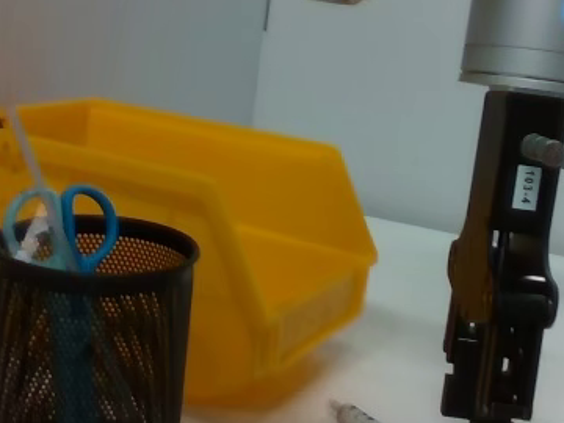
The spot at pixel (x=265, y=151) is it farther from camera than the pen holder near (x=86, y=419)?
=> yes
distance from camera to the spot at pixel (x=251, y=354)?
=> Its depth is about 0.452 m.
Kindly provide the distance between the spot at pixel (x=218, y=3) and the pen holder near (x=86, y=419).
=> Estimated: 0.538 m.
